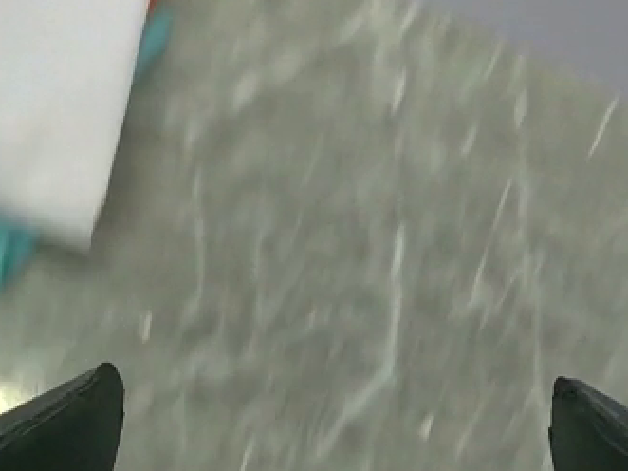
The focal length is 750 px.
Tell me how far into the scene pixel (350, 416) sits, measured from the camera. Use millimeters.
428 millimeters
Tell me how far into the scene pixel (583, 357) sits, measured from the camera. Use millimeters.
501 millimeters
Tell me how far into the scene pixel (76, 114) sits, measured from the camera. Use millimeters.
350 millimeters
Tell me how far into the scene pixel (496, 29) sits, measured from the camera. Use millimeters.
545 millimeters
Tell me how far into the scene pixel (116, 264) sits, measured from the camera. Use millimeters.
406 millimeters
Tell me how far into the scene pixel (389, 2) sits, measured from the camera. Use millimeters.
524 millimeters
